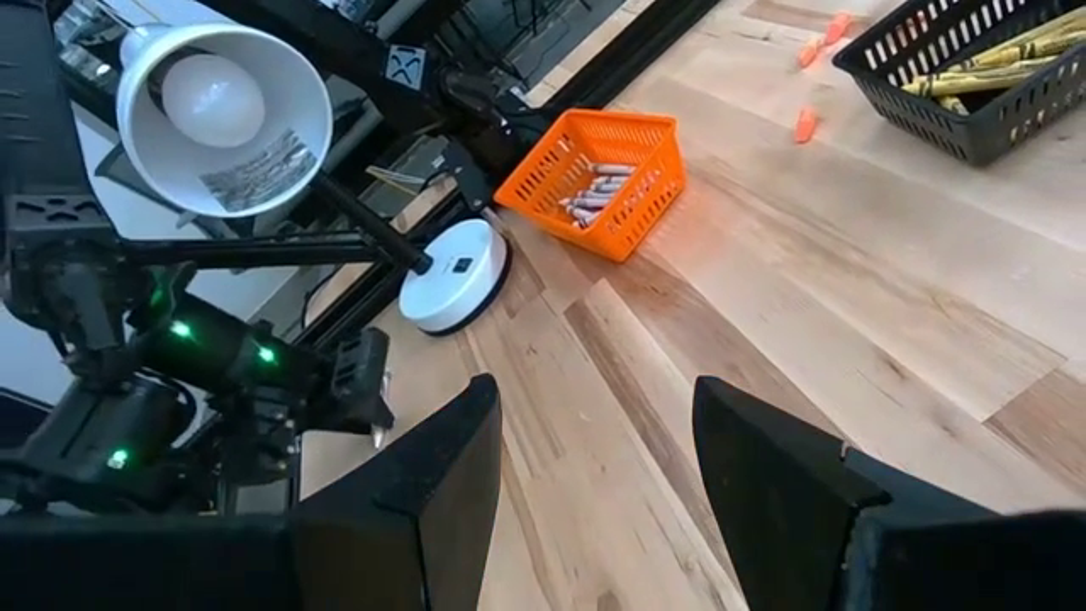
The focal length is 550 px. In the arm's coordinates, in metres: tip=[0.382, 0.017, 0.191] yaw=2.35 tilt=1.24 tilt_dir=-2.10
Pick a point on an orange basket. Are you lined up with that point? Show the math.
Orange basket: at (598, 136)
Spot straight below the gripper: below the image
Gap right in the image: about -0.072 m
Gap up in the image: about 0.404 m
Image right, in the arm's axes = (cos(yaw), sin(yaw)) = (cos(2.35), sin(2.35)) = (-0.703, 0.711)
Image up, in the arm's axes = (-sin(yaw), cos(yaw)) = (-0.711, -0.703)
Move = gap right * image right + gap up * image up = -0.072 * (-0.703, 0.711) + 0.404 * (-0.711, -0.703) = (-0.237, -0.335) m
Target = tip + move = (0.382, 0.017) + (-0.237, -0.335) = (0.145, -0.318) m
Length of the move = sqrt((-0.237)^2 + (-0.335)^2) = 0.410 m
Lined up (within 0.02 m)? 0.410 >= 0.02, so no
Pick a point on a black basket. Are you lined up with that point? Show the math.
Black basket: at (934, 33)
Spot straight below the gripper: below the image
Gap right in the image: about 0.162 m
Gap up in the image: about 0.298 m
Image right, in the arm's axes = (cos(yaw), sin(yaw)) = (cos(2.35), sin(2.35)) = (-0.703, 0.711)
Image up, in the arm's axes = (-sin(yaw), cos(yaw)) = (-0.711, -0.703)
Move = gap right * image right + gap up * image up = 0.162 * (-0.703, 0.711) + 0.298 * (-0.711, -0.703) = (-0.326, -0.094) m
Target = tip + move = (0.382, 0.017) + (-0.326, -0.094) = (0.056, -0.077) m
Length of the move = sqrt((-0.326)^2 + (-0.094)^2) = 0.339 m
Lined up (within 0.02 m)? 0.339 >= 0.02, so no
